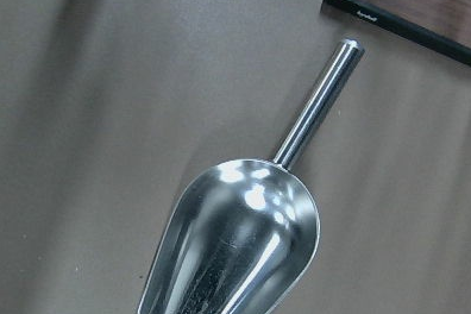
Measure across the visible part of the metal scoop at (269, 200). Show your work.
Real span ≈ 8.0 cm
Endpoints: (223, 164), (318, 239)
Span in pixels = sqrt((318 - 223)^2 + (239 - 164)^2) = 121 px
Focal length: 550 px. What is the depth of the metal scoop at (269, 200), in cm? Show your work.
Depth = focal length * real span / span in pixels = 550 * 8.0 / 121 = 36.4 cm
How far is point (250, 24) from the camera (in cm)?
40.6
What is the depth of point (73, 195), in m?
0.39
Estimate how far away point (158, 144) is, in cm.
39.7
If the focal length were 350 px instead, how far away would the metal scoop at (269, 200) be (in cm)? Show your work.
Depth = focal length * real span / span in pixels = 350 * 8.0 / 121 = 23.1 cm
